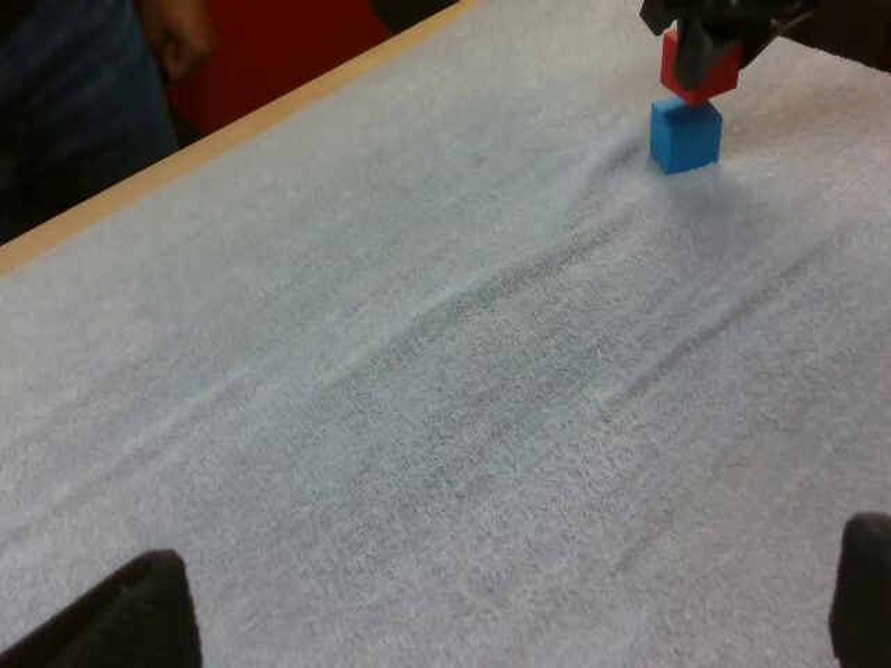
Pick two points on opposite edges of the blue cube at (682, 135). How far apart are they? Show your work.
Real span: about 4.9 cm
Endpoints: (652, 134), (720, 137)
Apparent span = sqrt((720 - 652)^2 + (137 - 134)^2) = 68 px
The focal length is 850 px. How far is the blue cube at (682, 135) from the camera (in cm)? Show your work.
Distance = focal length * real span / apparent span = 850 * 4.9 / 68 = 61.2 cm
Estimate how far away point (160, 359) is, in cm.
57.9
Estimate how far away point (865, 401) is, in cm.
47.5
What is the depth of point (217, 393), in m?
0.550
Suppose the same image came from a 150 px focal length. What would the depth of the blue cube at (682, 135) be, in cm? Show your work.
Distance = focal length * real span / apparent span = 150 * 4.9 / 68 = 10.8 cm
